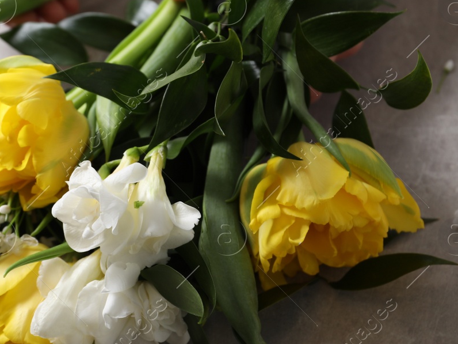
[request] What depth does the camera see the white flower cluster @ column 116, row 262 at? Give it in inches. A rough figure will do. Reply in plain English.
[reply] The z-distance from the camera to the white flower cluster @ column 116, row 262 is 16 inches.
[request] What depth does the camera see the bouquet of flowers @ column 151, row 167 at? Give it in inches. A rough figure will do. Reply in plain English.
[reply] The z-distance from the camera to the bouquet of flowers @ column 151, row 167 is 16 inches.
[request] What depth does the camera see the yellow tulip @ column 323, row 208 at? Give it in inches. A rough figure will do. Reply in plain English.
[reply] The z-distance from the camera to the yellow tulip @ column 323, row 208 is 16 inches.
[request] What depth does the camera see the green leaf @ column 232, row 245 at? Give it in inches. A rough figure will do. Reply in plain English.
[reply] The z-distance from the camera to the green leaf @ column 232, row 245 is 17 inches.
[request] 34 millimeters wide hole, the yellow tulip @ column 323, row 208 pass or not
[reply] no
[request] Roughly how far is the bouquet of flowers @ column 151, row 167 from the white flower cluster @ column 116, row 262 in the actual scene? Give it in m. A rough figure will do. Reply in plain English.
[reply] The distance separating the bouquet of flowers @ column 151, row 167 and the white flower cluster @ column 116, row 262 is roughly 0.05 meters.
